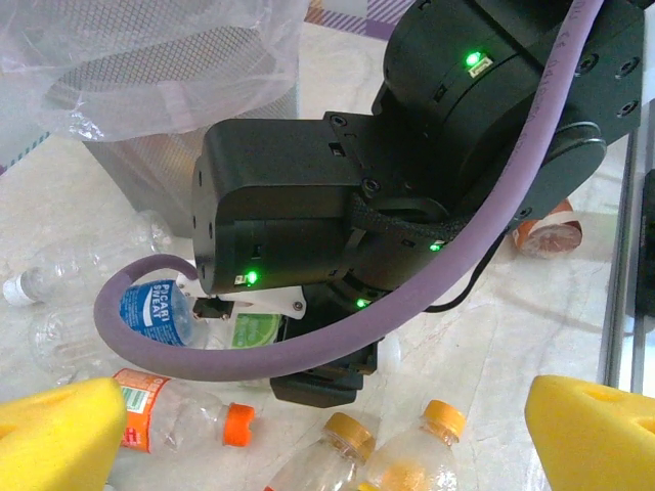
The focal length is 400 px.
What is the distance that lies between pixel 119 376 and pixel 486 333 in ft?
1.057

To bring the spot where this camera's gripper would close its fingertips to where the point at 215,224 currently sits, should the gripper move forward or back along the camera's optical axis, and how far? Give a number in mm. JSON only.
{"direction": "forward", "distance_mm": 47}

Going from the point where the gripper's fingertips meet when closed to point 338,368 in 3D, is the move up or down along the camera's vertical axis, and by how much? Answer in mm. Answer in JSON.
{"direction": "down", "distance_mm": 37}

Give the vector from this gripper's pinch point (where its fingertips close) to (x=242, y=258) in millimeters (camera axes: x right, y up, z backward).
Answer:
(-30, 31, -55)

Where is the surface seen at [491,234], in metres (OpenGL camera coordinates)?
(0.039, 0.003, -0.091)

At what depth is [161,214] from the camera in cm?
41.0

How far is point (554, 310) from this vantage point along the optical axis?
38.9cm

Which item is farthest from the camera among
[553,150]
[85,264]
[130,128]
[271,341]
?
[85,264]

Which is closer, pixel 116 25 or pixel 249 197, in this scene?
pixel 249 197

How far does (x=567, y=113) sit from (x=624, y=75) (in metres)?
0.020

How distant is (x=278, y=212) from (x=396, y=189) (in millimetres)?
44

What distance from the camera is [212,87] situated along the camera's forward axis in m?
0.270

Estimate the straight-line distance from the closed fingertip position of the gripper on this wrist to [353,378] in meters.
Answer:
0.177

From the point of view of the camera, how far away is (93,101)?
0.260 metres

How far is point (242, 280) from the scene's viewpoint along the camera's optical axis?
154mm

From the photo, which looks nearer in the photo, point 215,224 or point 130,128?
point 215,224

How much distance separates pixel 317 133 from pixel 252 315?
21.5cm

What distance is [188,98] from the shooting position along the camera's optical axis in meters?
0.274

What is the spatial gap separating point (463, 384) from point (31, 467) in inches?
13.71

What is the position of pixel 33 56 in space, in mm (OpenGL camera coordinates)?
(-165, 109, -228)

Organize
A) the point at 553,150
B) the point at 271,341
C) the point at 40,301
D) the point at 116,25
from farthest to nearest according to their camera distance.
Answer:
the point at 40,301 > the point at 271,341 > the point at 116,25 > the point at 553,150

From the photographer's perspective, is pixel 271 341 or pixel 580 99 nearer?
pixel 580 99

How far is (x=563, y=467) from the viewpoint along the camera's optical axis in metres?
0.081

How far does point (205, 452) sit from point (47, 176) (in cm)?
40.3

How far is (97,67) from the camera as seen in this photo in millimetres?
241

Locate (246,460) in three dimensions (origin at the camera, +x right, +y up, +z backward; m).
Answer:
(-0.062, -0.175, -0.326)

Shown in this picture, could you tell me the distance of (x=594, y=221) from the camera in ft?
1.460
